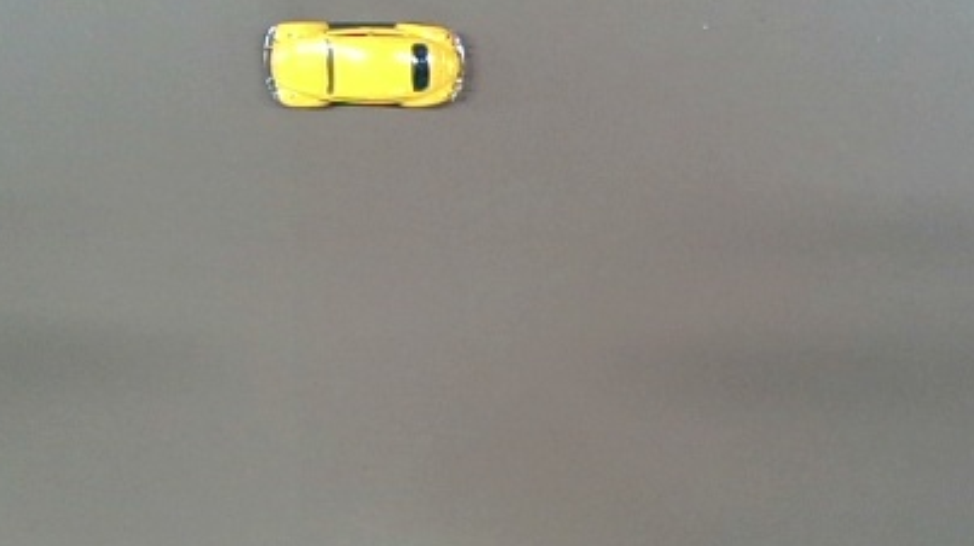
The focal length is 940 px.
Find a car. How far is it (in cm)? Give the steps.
Position in the image: (322, 64)
Edges: (267, 64), (465, 64)
Size in the image = 465 - 267 = 198 px
Real size ≈ 10.9 cm
Depth = focal length * real size / size in the image = 940 * 10.9 / 198 = 51.7 cm
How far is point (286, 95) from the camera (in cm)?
52.3
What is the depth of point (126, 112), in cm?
54.7
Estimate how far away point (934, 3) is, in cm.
54.4
